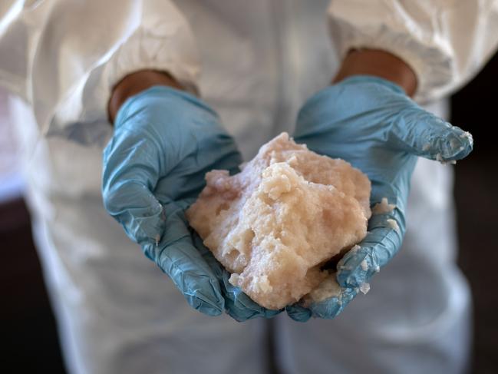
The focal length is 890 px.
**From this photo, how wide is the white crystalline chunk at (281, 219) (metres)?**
0.114 metres

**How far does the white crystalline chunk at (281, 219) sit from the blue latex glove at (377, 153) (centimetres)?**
9.8 centimetres

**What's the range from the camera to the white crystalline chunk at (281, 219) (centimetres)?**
58.4 centimetres

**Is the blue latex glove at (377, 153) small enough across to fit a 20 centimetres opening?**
yes

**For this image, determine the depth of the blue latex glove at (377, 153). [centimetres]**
63.5 centimetres

